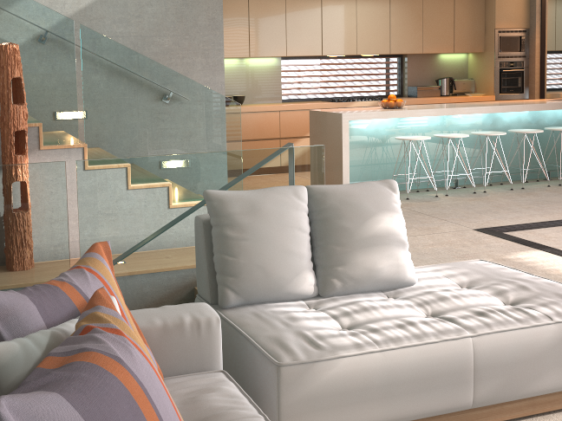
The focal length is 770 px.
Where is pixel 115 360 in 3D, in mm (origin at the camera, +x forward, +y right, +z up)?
(1606, -344, -312)

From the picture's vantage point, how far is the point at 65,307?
209 cm

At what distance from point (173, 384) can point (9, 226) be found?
4.96ft

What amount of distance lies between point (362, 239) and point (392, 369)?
76 centimetres

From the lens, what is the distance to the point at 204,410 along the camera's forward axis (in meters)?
2.30

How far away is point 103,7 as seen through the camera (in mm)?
6867

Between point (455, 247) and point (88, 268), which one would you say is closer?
point (88, 268)

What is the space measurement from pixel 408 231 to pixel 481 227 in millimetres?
648

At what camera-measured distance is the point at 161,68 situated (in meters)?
5.85

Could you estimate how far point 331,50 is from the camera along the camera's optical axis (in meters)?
10.3

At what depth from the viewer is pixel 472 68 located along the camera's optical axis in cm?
1160

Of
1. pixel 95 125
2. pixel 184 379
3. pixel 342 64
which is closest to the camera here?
pixel 184 379

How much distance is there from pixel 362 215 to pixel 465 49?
8.34 meters

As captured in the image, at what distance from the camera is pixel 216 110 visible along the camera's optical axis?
6.08 meters

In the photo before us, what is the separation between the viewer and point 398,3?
34.8ft

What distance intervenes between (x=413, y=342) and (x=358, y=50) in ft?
26.5

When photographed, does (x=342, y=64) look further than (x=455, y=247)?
Yes

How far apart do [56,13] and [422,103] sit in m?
6.40

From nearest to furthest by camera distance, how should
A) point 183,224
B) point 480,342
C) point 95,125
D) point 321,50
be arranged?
point 480,342 → point 183,224 → point 95,125 → point 321,50

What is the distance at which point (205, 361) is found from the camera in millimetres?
2620

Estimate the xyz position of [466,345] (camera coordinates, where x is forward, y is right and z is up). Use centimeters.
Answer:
(296, 68, -49)

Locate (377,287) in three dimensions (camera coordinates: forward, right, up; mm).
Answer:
(3519, 429, -339)

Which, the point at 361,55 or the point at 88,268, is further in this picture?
the point at 361,55
